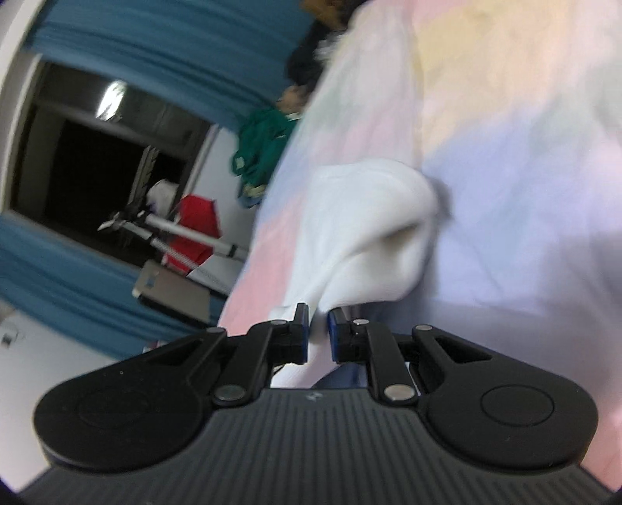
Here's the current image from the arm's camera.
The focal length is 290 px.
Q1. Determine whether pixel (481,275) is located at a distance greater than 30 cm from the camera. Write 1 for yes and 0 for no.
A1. 0

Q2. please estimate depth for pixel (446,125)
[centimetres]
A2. approximately 26.1 cm

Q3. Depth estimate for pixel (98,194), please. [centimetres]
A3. approximately 178.4 cm

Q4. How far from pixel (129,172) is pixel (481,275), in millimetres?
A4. approximately 2299 mm

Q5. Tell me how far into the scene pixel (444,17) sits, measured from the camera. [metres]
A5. approximately 0.311 m

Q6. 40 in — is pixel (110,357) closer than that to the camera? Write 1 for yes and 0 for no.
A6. 0

